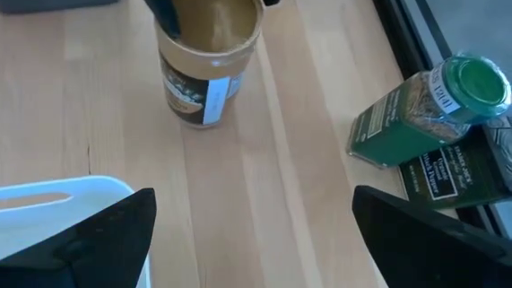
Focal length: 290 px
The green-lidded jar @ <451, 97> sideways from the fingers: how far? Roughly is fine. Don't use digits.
Thirteen centimetres to the right

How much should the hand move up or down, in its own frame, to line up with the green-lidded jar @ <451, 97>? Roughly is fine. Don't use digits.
Three centimetres up

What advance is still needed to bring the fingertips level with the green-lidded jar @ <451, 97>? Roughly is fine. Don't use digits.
Eight centimetres

